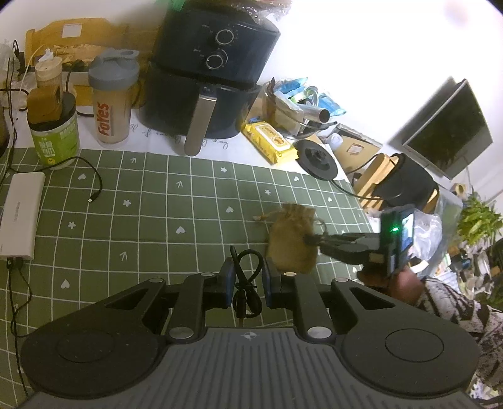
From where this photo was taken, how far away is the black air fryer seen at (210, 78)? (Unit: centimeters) Maybe 40.2 cm.
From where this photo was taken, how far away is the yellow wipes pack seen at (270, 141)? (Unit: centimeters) Maybe 55.8 cm.
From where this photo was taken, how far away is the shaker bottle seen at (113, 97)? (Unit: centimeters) Maybe 30.9 cm.
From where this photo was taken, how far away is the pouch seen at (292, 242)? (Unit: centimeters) Maybe 42.4 cm.
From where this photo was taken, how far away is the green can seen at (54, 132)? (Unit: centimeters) Maybe 26.8 cm.
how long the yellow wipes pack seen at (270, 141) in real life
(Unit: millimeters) It's 138 mm long.
